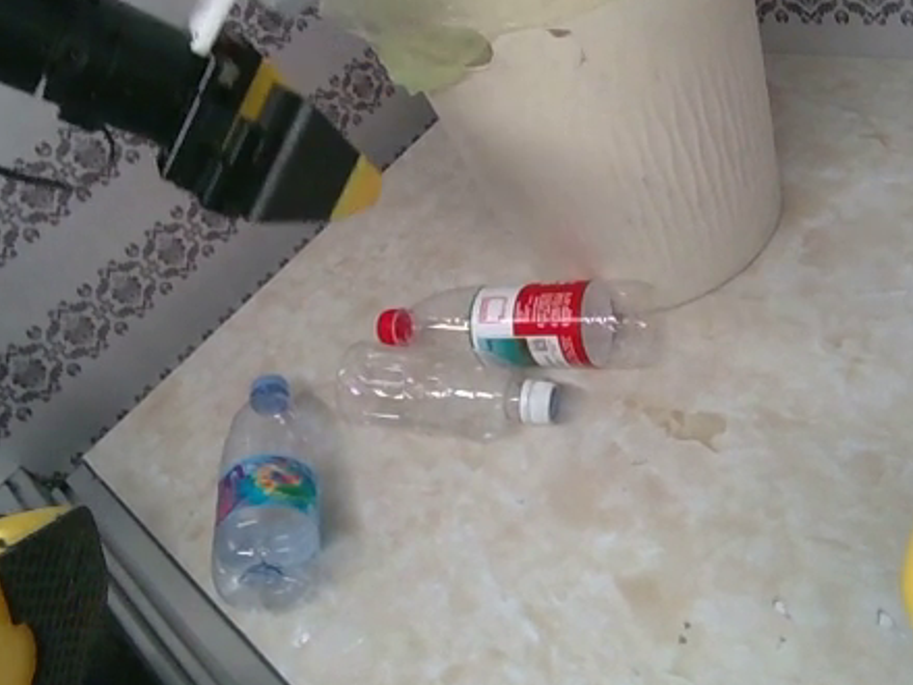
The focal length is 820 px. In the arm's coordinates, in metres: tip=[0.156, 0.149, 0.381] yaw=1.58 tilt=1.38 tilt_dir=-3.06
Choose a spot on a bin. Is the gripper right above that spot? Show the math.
Bin: pixel (623, 129)
Spot straight below the gripper: below the picture
Error right in the picture ≈ 0.011 m
Error up in the picture ≈ 0.395 m
Picture right, in the arm's axes = (cos(yaw), sin(yaw)) = (cos(1.58), sin(1.58)) = (-0.009, 1.000)
Picture up, in the arm's axes = (-sin(yaw), cos(yaw)) = (-1.000, -0.009)
Move = error right × picture right + error up × picture up = 0.011 × (-0.009, 1.000) + 0.395 × (-1.000, -0.009) = (-0.395, 0.007) m
Target = tip + move = (0.156, 0.149) + (-0.395, 0.007) = (-0.239, 0.156) m
Length of the move = √((-0.395)² + 0.007²) = 0.395 m
Lined up (within 0.02 m)? 0.395 ≥ 0.02, so no
